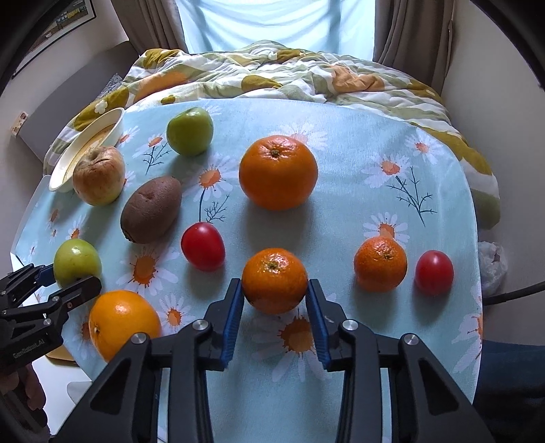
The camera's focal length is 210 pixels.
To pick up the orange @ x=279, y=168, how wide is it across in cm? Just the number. 5.4
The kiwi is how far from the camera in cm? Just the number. 14.1
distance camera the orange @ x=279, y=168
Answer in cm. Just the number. 13.0
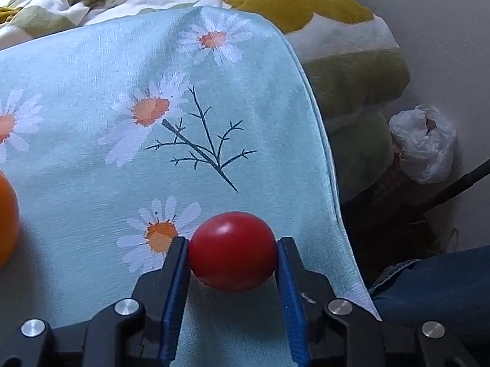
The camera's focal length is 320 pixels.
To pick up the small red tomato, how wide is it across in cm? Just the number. 3.2
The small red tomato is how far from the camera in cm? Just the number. 10.5
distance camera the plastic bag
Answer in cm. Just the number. 52.4
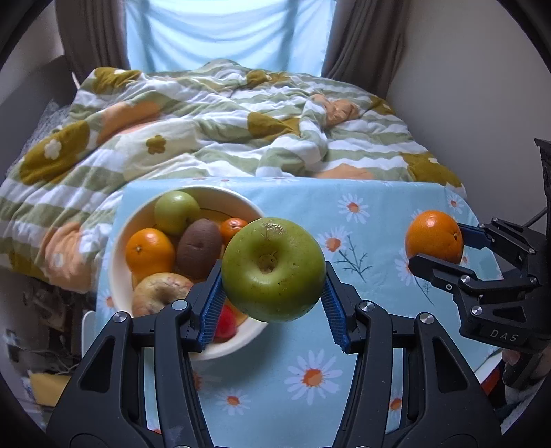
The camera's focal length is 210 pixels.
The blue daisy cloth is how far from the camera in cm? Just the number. 16.3
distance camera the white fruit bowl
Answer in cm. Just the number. 26.0
